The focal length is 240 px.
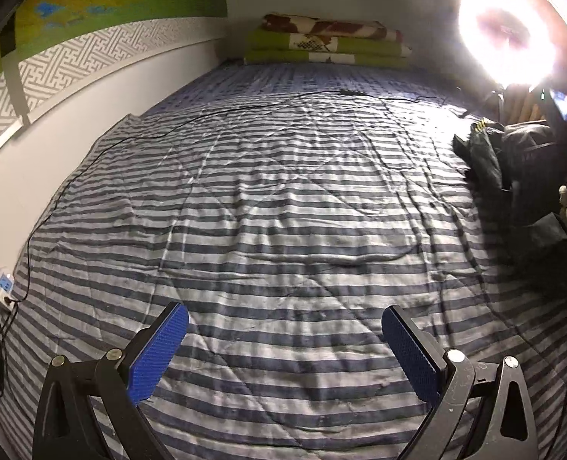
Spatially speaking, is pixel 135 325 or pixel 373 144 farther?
pixel 373 144

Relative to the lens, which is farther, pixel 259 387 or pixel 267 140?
pixel 267 140

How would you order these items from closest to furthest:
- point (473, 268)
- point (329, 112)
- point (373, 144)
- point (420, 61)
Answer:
point (473, 268) < point (373, 144) < point (329, 112) < point (420, 61)

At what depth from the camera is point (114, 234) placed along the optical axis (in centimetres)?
28.5

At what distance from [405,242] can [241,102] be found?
0.55m

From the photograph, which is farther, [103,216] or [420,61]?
[420,61]

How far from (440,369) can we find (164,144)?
0.57 meters

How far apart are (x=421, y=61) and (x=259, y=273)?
1.59m

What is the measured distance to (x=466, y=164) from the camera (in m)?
0.33

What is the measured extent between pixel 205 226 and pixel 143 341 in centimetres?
21.8

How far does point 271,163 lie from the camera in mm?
356

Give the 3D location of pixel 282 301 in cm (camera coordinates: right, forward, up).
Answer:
(0.0, 21.1, -6.7)

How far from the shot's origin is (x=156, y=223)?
291mm

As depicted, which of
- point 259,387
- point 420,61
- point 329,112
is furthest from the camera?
point 420,61

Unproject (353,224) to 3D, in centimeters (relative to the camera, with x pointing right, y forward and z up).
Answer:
(8.1, 26.2, 0.7)

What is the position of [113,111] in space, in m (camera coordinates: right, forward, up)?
(-0.567, 0.546, 0.396)

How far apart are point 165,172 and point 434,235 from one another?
433 millimetres

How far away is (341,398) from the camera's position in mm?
149

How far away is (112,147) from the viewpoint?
50.4 centimetres

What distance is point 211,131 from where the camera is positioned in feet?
1.51

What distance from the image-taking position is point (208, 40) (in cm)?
98.7

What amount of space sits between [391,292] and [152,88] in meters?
1.03

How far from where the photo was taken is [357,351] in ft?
0.57
